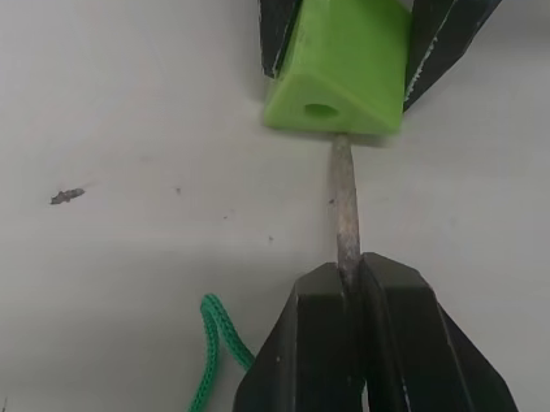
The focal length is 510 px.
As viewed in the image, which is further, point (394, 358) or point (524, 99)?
point (524, 99)

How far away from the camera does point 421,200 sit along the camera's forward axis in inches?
4.54

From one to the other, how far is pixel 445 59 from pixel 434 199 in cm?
3.1

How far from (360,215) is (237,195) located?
0.091 ft

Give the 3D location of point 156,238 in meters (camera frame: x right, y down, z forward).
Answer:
(-0.025, 0.007, 0.112)

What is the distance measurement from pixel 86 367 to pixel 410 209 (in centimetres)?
7.6

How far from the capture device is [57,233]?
112mm

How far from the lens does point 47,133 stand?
120mm

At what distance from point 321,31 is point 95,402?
8.4cm

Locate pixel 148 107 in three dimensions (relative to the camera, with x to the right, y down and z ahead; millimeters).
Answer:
(-29, -23, 122)

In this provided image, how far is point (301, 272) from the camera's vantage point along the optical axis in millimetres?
109

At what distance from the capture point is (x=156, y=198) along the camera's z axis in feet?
0.376

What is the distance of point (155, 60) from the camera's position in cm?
12.6

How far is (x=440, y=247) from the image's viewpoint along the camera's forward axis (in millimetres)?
112

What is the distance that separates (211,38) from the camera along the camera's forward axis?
0.423 feet

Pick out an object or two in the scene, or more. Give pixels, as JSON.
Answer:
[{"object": "green lace", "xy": [195, 411]}]

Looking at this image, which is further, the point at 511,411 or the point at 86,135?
the point at 86,135

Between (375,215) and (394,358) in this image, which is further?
(375,215)
